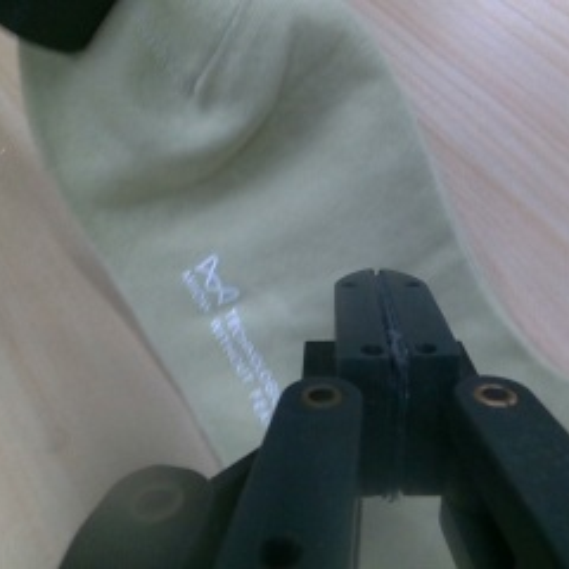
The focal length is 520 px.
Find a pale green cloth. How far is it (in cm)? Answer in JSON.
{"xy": [228, 136], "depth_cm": 12.4}
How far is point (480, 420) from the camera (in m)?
0.059
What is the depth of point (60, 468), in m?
0.124
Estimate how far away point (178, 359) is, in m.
0.135
